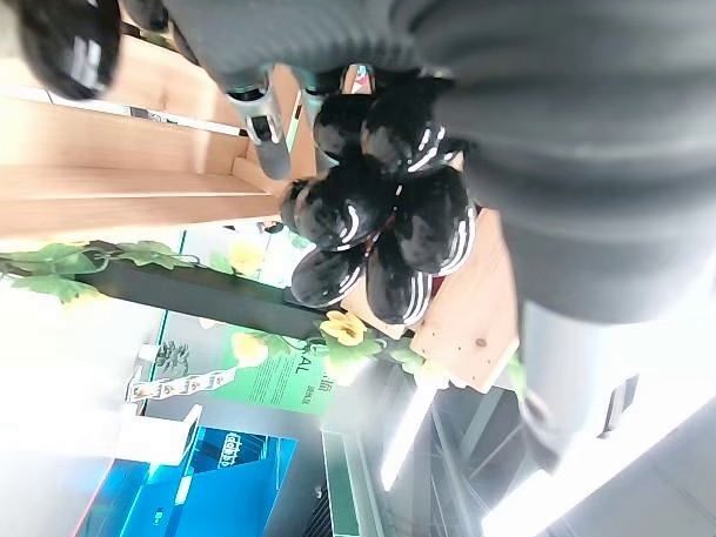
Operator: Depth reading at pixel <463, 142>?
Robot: 6.4 cm
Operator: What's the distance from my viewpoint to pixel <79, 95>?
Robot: 8.7 cm
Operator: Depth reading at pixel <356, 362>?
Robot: 32.3 cm
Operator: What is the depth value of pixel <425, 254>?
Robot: 7.9 cm
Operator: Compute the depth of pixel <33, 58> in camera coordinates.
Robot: 8.2 cm
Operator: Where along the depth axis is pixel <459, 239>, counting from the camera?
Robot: 7.6 cm
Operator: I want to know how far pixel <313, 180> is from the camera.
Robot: 8.4 cm
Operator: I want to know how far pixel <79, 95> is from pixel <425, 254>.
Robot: 8.6 cm
